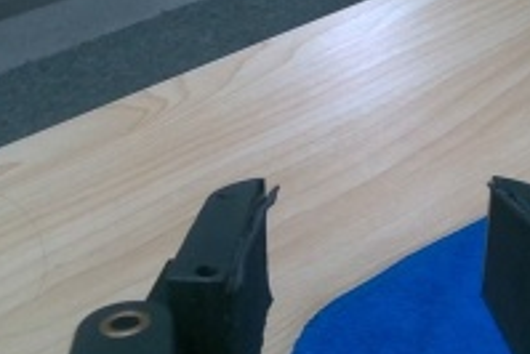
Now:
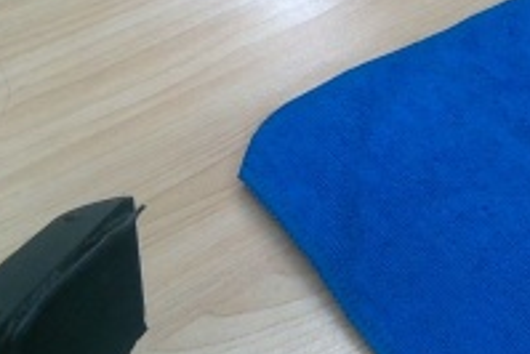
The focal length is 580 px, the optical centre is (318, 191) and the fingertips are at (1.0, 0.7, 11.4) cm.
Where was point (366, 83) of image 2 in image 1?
[427, 273]
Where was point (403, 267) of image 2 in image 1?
out of view
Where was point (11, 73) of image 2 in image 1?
[51, 247]
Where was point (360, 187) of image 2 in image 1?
out of view
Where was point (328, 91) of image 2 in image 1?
[383, 285]
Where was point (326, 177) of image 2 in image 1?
out of view
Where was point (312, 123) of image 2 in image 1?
[364, 327]
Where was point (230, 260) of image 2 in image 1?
out of view
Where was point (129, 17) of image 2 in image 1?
[174, 179]
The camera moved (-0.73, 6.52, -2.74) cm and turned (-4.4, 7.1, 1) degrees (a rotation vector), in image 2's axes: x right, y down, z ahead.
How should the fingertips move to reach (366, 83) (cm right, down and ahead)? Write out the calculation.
In image 1: (427, 273)
Lens distortion: small
With the camera's turn undone = (427, 273) rotated by (4.4, -7.1, -1) degrees = (354, 226)
Parallax in y = 226 - 83 = 143 px
Pixels from centre = 226 - 191 = 35 px
Depth = (focal length * move down - pixels from centre * move ahead) / parallax = (580 * 6.52 - 35 * (-2.74)) / 143 = (3781.6 - (-95.9)) / 143 = 3877.5 / 143 = 27.1 cm
Right of the camera = (x - centre x) * depth / focal length = (366 - 318) * 27.1 / 580 = 2.2 cm
Down from the camera = (y - centre y) * depth / focal length = (83 - 191) * 27.1 / 580 = -5.0 cm
From the fingertips = (right, down, depth) - fingertips = (2.2, -5.0, 27.1) - (1.0, 0.7, 11.4) = (1.2, -5.7, 15.7) cm
Is that point where the fingertips would close? no
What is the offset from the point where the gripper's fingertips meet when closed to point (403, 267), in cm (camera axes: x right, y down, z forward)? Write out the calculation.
In image 1: out of view, so can't triangulate
Depth by eye ~ 22.6 cm
Right of the camera = (x - centre x) * depth / focal length = (403 - 318) * 22.6 / 580 = 3.3 cm
Down from the camera = (y - centre y) * depth / focal length = (267 - 191) * 22.6 / 580 = 3.0 cm
From the fingertips = (right, down, depth) - fingertips = (3.3, 3.0, 22.6) - (1.0, 0.7, 11.4) = (2.3, 2.3, 11.2) cm
Is that point where the fingertips would close? no
